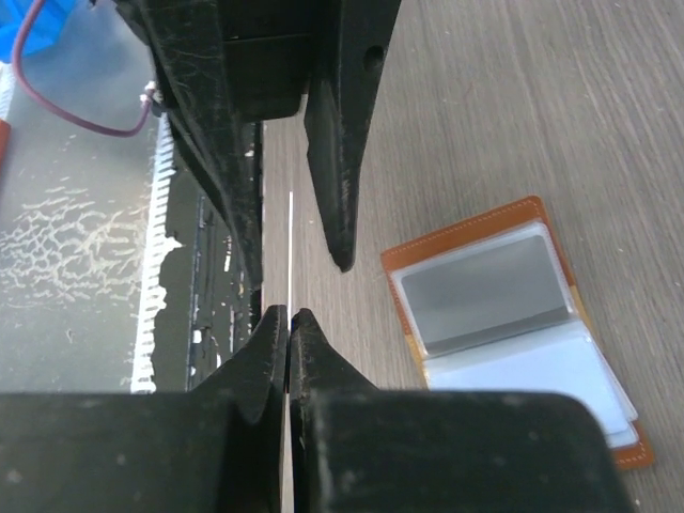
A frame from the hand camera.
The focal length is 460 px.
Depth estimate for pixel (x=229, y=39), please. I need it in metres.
About 0.162 m.
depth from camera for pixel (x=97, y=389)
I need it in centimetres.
About 41.1 cm.
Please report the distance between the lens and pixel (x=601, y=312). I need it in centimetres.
About 28.3 cm.
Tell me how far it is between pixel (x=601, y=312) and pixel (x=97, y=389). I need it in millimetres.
About 411 mm.
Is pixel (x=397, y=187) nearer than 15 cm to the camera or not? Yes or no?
No.
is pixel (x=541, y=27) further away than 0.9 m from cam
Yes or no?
No.
